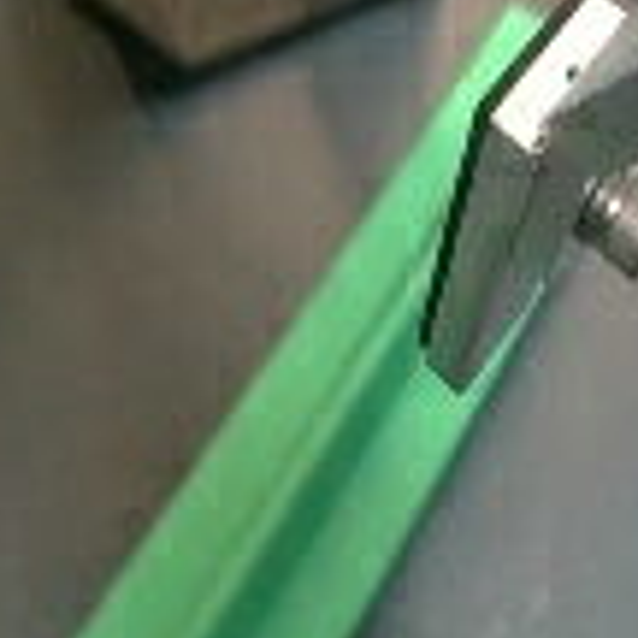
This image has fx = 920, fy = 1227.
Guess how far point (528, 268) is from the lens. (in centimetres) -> approximately 12.6 centimetres
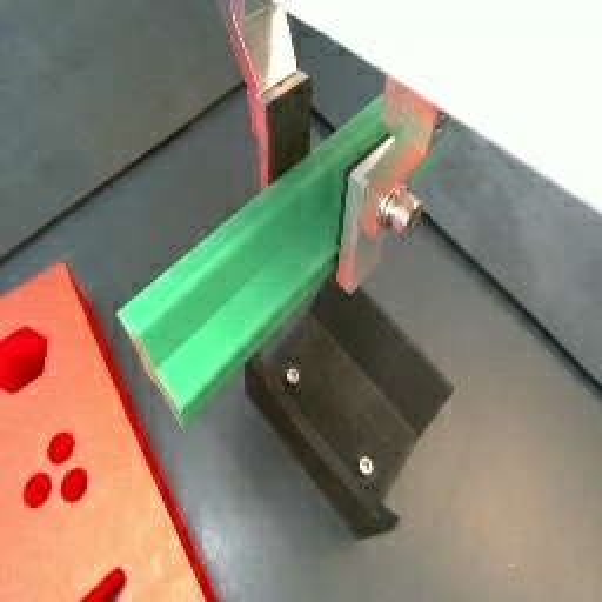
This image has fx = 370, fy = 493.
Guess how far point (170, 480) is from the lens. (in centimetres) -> approximately 26.8 centimetres
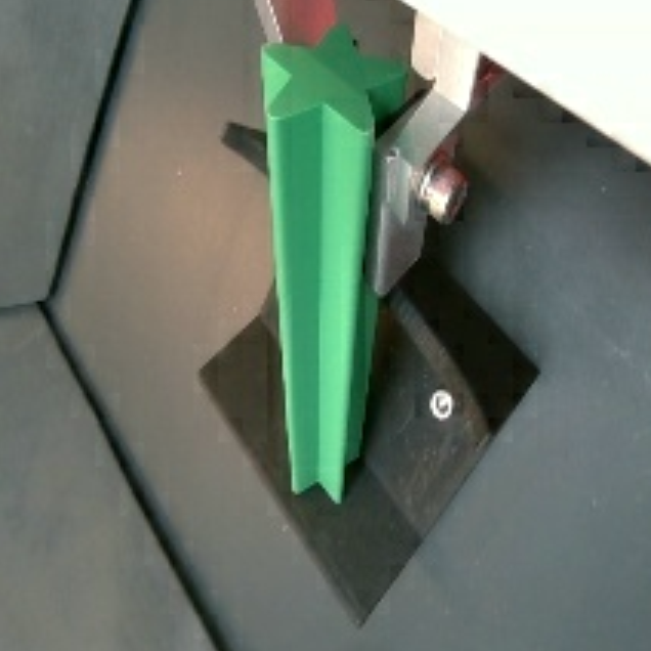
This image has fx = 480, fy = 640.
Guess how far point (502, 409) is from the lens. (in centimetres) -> approximately 15.3 centimetres
